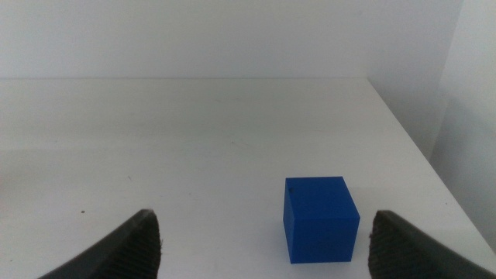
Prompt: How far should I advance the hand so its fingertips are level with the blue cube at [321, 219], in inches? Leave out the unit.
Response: 4.8

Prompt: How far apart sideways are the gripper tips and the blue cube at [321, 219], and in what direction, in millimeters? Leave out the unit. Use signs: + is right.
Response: +48

